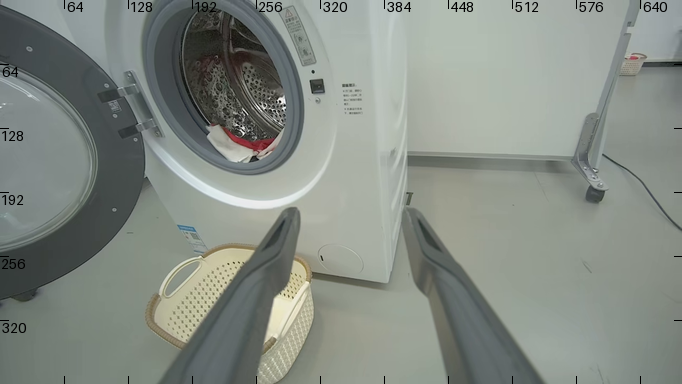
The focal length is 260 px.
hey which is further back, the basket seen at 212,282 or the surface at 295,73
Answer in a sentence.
When the basket seen at 212,282 and the surface at 295,73 are compared by camera distance, the farther is the basket seen at 212,282.
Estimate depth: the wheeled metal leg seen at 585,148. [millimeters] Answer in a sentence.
The wheeled metal leg seen at 585,148 lies at roughly 827 millimeters from the camera.
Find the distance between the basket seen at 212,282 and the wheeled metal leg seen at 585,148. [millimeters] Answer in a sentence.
Taking depth into account, the basket seen at 212,282 and the wheeled metal leg seen at 585,148 are 1164 millimeters apart.
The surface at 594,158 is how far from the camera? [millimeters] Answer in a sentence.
Along the camera's viewing axis, the surface at 594,158 is 835 millimeters out.
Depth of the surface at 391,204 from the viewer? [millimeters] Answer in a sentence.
The surface at 391,204 is at a depth of 582 millimeters.
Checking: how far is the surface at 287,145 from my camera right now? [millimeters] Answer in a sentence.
In camera coordinates, the surface at 287,145 has a depth of 461 millimeters.
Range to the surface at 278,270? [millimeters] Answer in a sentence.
From the lens, the surface at 278,270 is about 77 millimeters away.
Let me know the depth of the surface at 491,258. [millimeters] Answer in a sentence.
The distance between the lens and the surface at 491,258 is 637 millimeters.
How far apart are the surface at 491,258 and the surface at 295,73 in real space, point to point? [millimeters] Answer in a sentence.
The distance separating the surface at 491,258 and the surface at 295,73 is roughly 607 millimeters.
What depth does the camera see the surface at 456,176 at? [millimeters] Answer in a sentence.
The picture puts the surface at 456,176 at a depth of 967 millimeters.
